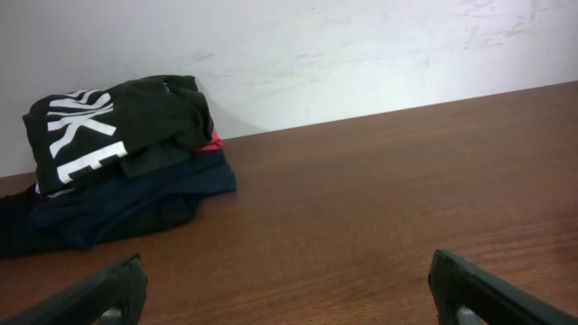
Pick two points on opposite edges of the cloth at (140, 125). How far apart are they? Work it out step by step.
Actual size ≈ 22.1 cm
Edges: (33, 148), (207, 111)
Size in the image = √((207 − 33)² + (148 − 111)²) = 178 px
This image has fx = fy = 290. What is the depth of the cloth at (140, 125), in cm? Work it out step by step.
Distance = focal length × actual size ÷ size in the image = 290 × 22.1 ÷ 178 = 36.0 cm
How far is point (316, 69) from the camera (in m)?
0.586
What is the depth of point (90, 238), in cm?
34.5
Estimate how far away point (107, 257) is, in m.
0.348
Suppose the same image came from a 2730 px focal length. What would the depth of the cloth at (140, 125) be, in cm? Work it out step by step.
Distance = focal length × actual size ÷ size in the image = 2730 × 22.1 ÷ 178 = 338.9 cm
